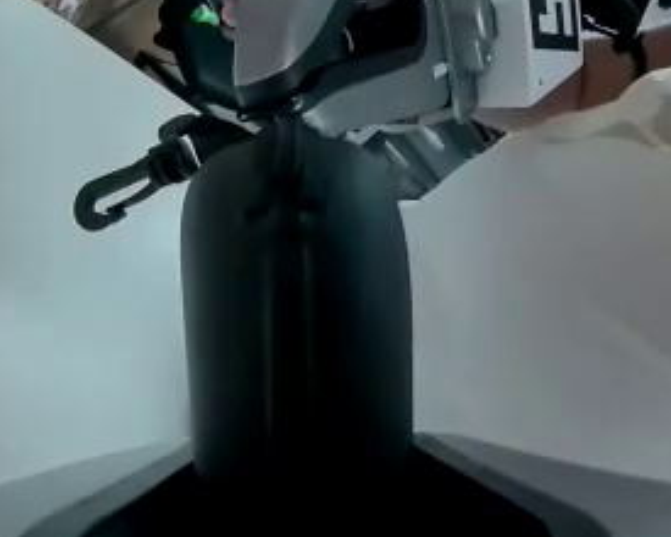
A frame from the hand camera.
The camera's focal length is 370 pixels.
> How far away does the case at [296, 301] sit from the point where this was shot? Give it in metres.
0.079
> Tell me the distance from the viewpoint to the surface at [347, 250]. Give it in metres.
0.087
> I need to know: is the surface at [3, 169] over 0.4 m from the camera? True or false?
False.
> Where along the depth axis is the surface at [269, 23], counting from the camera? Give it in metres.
0.085
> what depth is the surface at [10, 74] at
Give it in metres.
0.260
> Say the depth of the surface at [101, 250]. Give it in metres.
0.289
